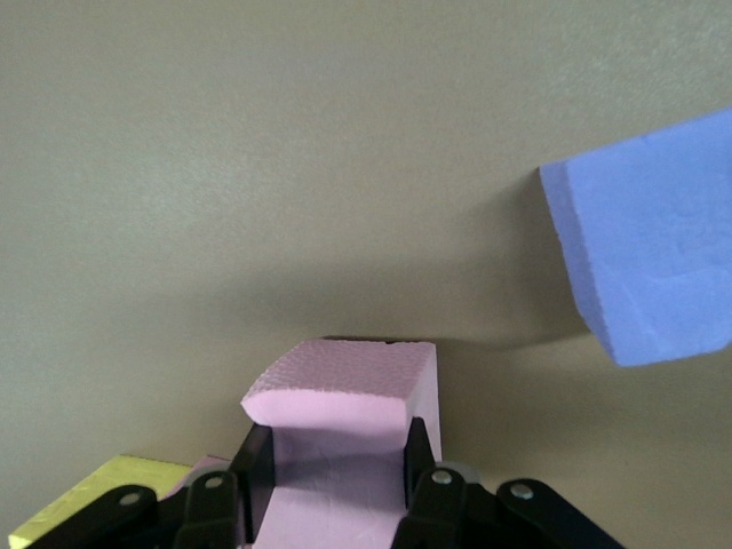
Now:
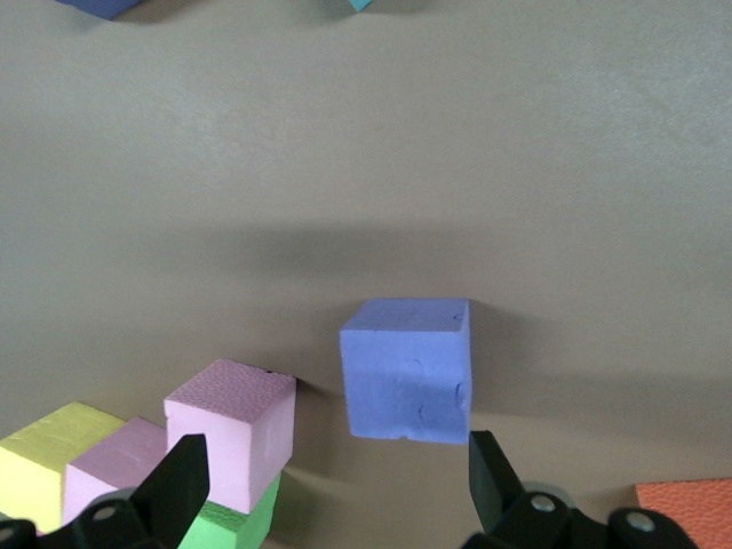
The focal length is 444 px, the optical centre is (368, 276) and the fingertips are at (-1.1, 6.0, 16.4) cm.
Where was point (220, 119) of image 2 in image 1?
out of view
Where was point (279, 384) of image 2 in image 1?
[416, 352]
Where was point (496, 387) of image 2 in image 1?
out of view
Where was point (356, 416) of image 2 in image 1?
[621, 332]
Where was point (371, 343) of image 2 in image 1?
[637, 162]
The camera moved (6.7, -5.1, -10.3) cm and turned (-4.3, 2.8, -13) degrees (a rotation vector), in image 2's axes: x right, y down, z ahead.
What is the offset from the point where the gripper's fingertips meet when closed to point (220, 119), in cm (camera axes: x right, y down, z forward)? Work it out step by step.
Same point in image 1: out of view, so can't triangulate
Depth by eye ≈ 27.4 cm
Right of the camera = (x − centre x) × depth ÷ focal length = (220 − 368) × 27.4 ÷ 444 = -9.1 cm
Down from the camera = (y − centre y) × depth ÷ focal length = (119 − 276) × 27.4 ÷ 444 = -9.7 cm
From the fingertips = (right, down, depth) − fingertips = (-9.1, -9.7, 27.4) − (-1.1, 6.0, 16.4) = (-8.0, -15.7, 11.0) cm
Would the fingertips close on that exact spot? no
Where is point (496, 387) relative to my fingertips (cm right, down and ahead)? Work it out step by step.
Same point in image 1: out of view, so can't triangulate
Depth by eye ≈ 26.3 cm
Right of the camera = (x − centre x) × depth ÷ focal length = (496 − 368) × 26.3 ÷ 444 = 7.6 cm
Down from the camera = (y − centre y) × depth ÷ focal length = (387 − 276) × 26.3 ÷ 444 = 6.6 cm
From the fingertips = (right, down, depth) − fingertips = (7.6, 6.6, 26.3) − (-1.1, 6.0, 16.4) = (8.7, 0.6, 9.9) cm
Would the fingertips close on that exact spot? no
